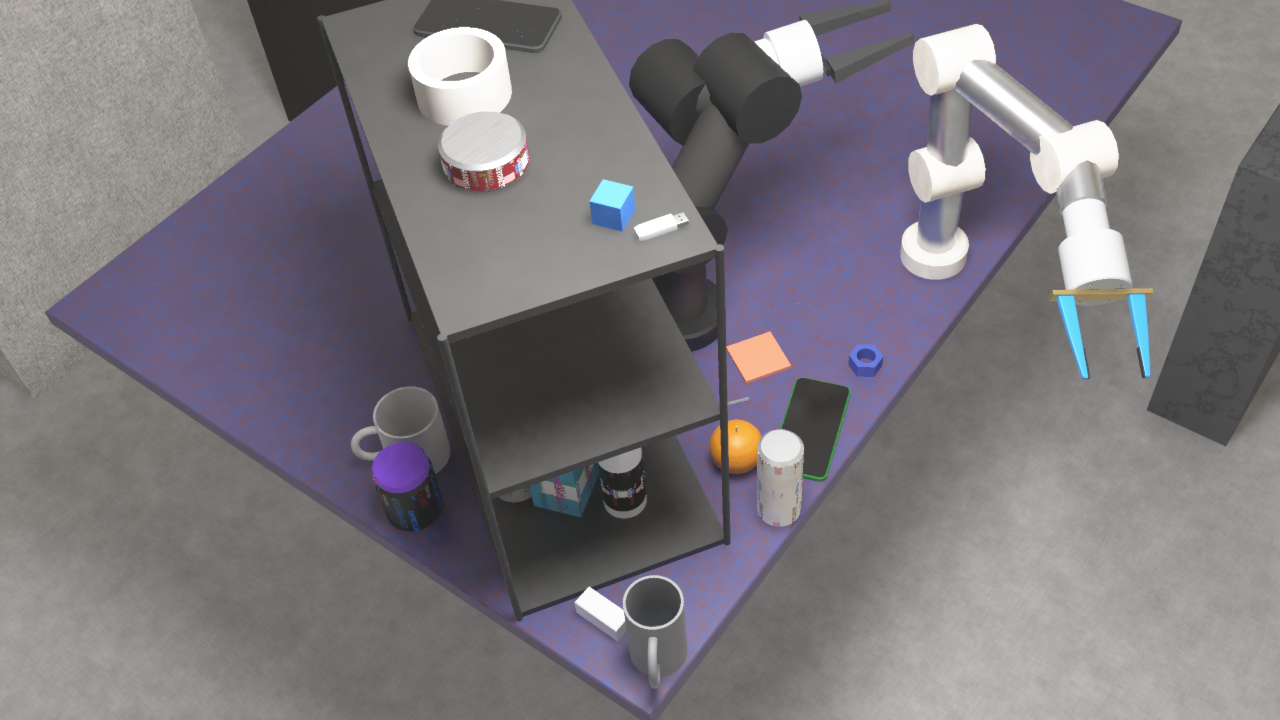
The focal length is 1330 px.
**Question:** Are the camera and the can at (x=779, y=477) separated by more than 3.3 feet?
**Answer:** yes

**Question:** Range to the phone at (x=493, y=19)? Report lengths in feet. Reply in plain English.
**Answer:** Looks like 4.7 feet.

**Question:** What's nearer the camera in this picture, the spot at (x=1151, y=481) or the spot at (x=770, y=433)? Reply in plain English.
**Answer:** The nearer one is the spot at (x=770, y=433).

**Question:** Calculate the distance from the spot at (x=691, y=491) to the can at (x=779, y=477). Report lengths in feet. Reply in plain English.
**Answer:** It comes to 0.5 feet.

**Question:** Distance, the spot at (x=270, y=556) to the phone at (x=493, y=19)? Report lengths in feet. Reply in plain English.
**Answer:** 5.0 feet or so.

**Question:** What's the front-to-back distance from the spot at (x=613, y=294) to the spot at (x=270, y=556), relative to the camera? Report lengths in feet. Reply in plain English.
**Answer:** My estimate is 3.6 feet.

**Question:** Nearer to camera: the spot at (x=466, y=620), or the spot at (x=832, y=446)? Reply in plain English.
**Answer:** It's the spot at (x=832, y=446).

**Question:** What's the camera depth reading for the spot at (x=691, y=491)? Report lengths in feet. Reply in plain English.
**Answer:** It's roughly 5.4 feet from the lens.

